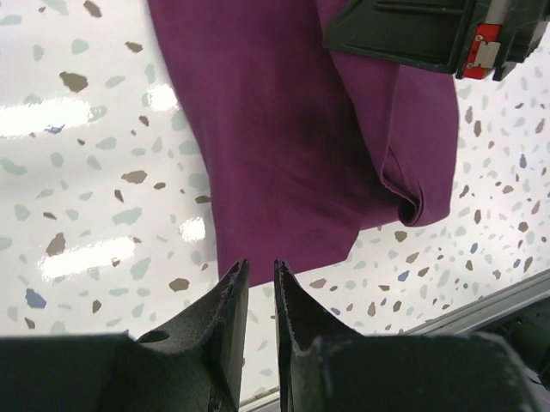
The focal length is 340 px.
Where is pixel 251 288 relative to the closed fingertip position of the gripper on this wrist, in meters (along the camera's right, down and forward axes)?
(-0.024, 0.062, 0.215)

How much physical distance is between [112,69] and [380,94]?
0.718 ft

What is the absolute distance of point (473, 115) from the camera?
41.3 centimetres

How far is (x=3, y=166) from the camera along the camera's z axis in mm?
265

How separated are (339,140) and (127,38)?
7.99 inches

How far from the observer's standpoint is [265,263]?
11.78 inches

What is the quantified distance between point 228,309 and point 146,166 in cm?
24.5

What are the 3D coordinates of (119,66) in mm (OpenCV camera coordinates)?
(-135, -119, 277)

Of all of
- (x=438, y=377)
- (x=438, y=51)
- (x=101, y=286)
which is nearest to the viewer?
(x=438, y=377)

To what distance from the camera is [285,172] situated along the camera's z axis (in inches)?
11.97

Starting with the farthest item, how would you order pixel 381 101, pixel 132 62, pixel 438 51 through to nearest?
pixel 132 62, pixel 381 101, pixel 438 51

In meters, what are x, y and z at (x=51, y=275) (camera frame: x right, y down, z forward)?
(-0.203, 0.059, 0.293)

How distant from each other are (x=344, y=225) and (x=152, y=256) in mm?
186

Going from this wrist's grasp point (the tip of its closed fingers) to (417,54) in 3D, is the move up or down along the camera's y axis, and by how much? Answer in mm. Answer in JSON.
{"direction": "up", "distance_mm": 99}

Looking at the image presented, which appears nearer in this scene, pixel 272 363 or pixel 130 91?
pixel 130 91

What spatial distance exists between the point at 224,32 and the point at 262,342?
12.53 inches

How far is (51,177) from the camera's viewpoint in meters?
0.277

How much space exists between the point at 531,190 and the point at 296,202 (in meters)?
0.392

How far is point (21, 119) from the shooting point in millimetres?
262

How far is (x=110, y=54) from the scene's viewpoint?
273mm

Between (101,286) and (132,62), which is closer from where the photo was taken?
(132,62)

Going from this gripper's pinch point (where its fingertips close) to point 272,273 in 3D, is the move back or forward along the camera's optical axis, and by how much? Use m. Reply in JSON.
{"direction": "forward", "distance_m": 0.156}

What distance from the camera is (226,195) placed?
0.279m

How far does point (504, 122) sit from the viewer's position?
0.434 metres

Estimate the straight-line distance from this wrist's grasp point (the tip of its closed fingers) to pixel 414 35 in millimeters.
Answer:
131

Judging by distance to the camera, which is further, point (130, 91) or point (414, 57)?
point (130, 91)

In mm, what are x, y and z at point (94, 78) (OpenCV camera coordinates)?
(-153, -107, 272)
